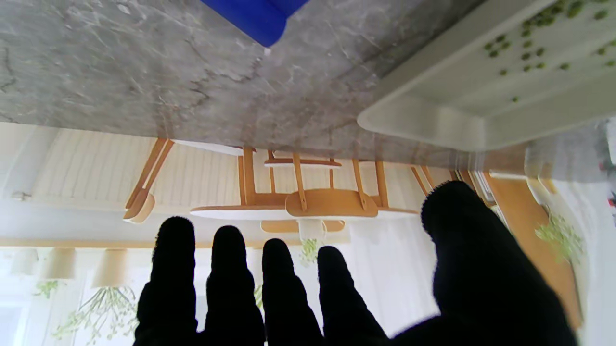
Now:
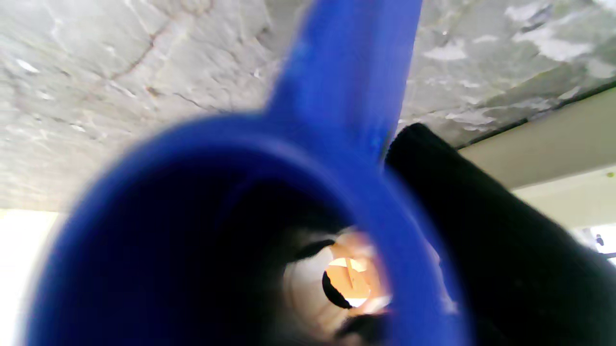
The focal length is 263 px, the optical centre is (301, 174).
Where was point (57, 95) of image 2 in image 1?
out of view
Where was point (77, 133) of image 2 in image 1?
[122, 16]
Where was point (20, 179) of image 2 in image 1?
[74, 83]
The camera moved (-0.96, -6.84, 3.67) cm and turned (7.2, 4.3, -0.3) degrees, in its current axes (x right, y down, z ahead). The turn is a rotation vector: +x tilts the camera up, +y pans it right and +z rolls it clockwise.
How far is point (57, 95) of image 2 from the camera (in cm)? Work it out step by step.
Same point in image 1: out of view, so can't triangulate
Estimated depth ≈ 12.4 cm
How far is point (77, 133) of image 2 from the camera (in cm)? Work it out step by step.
Same point in image 1: (122, 16)
Lens distortion: small
With the camera's turn undone = (122, 16) rotated by (-7.2, -4.3, 0.3) degrees = (106, 50)
Disparity in y = 50 − 133 = -83 px
Pixels from centre = 50 − 174 = -124 px
Depth = (focal length × move down − pixels from centre × move ahead) ÷ disparity = (263 × (-6.84) − (-124) × 3.67) ÷ (-83) = (-1798.92 − (-455.08)) ÷ (-83) = -1343.84 ÷ (-83) = 16.2 cm
